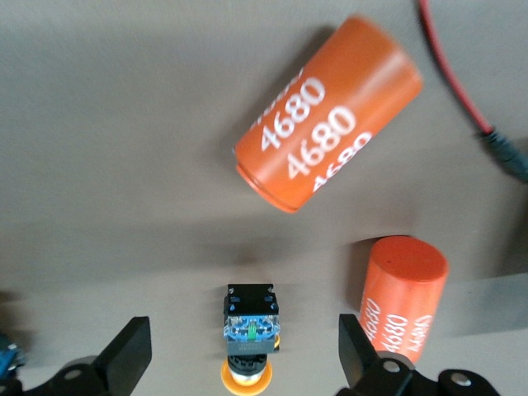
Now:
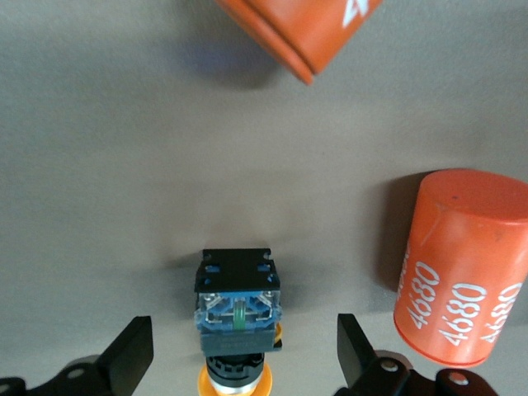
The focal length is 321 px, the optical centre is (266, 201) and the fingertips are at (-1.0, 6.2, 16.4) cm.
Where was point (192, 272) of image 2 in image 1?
[221, 300]
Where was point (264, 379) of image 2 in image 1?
[266, 371]
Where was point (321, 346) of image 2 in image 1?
[307, 349]
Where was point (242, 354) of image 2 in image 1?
[252, 354]
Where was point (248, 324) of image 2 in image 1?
[257, 335]
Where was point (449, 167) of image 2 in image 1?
[393, 234]
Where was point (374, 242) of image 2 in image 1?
[344, 280]
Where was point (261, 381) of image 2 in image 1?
[265, 372]
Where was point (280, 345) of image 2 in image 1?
[278, 349]
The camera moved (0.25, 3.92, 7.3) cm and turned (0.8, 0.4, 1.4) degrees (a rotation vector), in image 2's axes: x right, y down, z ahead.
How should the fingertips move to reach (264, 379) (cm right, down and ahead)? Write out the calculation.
Same point in image 1: (266, 371)
Lens distortion: small
Without the rotation = (266, 371) rotated by (-0.8, -0.4, -1.4) degrees = (268, 377)
Disparity in x = 268 - 264 = 4 px, too small to triangulate
Depth ~ 16.7 cm
Right of the camera = (x - centre x) * depth / focal length = (264 - 266) * 16.7 / 321 = -0.1 cm
Down from the camera = (y - centre y) * depth / focal length = (379 - 201) * 16.7 / 321 = 9.3 cm
From the fingertips = (right, down, depth) - fingertips = (-0.1, 9.3, 16.7) - (-1.0, 6.2, 16.4) = (0.9, 3.1, 0.3) cm
Between the fingers? no
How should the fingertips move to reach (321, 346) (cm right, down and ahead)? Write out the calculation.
Same point in image 1: (307, 349)
Lens distortion: small
Without the rotation = (307, 349) rotated by (-0.8, -0.4, -1.4) degrees = (309, 353)
Disparity in x = 309 - 321 = -12 px
Pixels from centre = 309 - 266 = 43 px
Depth = (focal length * move right - pixels from centre * move ahead) / disparity = (321 * 0.25 - 43 * 7.3) / (-12) = (80.25 - 313.9) / (-12) = -233.65 / (-12) = 19.5 cm
Right of the camera = (x - centre x) * depth / focal length = (321 - 266) * 19.5 / 321 = 3.3 cm
Down from the camera = (y - centre y) * depth / focal length = (346 - 201) * 19.5 / 321 = 8.8 cm
From the fingertips = (right, down, depth) - fingertips = (3.3, 8.8, 19.5) - (-1.0, 6.2, 16.4) = (4.3, 2.6, 3.1) cm
Between the fingers? no
